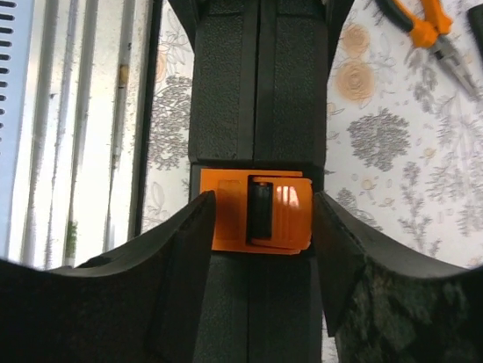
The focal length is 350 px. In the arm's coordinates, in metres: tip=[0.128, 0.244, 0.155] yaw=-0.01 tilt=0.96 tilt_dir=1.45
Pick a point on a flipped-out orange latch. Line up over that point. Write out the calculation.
Flipped-out orange latch: pixel (264, 206)
Spot straight below the gripper: (261, 198)
Offset right in the image ≈ 0.002 m
Offset up in the image ≈ -0.003 m
Image right, in the arm's axes = (cos(yaw), sin(yaw)) = (cos(-0.01), sin(-0.01)) = (1.000, -0.010)
Image up, in the arm's axes = (-sin(yaw), cos(yaw)) = (0.010, 1.000)
Move = offset right · image right + offset up · image up = 0.002 · (1.000, -0.010) + (-0.003) · (0.010, 1.000) = (0.002, -0.003) m
Goal = tip + move = (0.128, 0.244) + (0.002, -0.003) = (0.130, 0.241) m
Distance to move = √(0.002² + (-0.003)²) = 0.004 m
Lined up before moving (within 0.02 m)? 0.004 < 0.02, so yes
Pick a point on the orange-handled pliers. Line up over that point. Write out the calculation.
Orange-handled pliers: pixel (428, 32)
Spot straight below the gripper: (261, 198)
Offset right in the image ≈ 0.178 m
Offset up in the image ≈ 0.148 m
Image right, in the arm's axes = (cos(yaw), sin(yaw)) = (cos(-0.01), sin(-0.01)) = (1.000, -0.010)
Image up, in the arm's axes = (-sin(yaw), cos(yaw)) = (0.010, 1.000)
Move = offset right · image right + offset up · image up = 0.178 · (1.000, -0.010) + 0.148 · (0.010, 1.000) = (0.179, 0.146) m
Goal = tip + move = (0.128, 0.244) + (0.179, 0.146) = (0.307, 0.390) m
Distance to move = √(0.179² + 0.146²) = 0.231 m
Lined up before moving (within 0.02 m)? 0.231 ≥ 0.02, so no
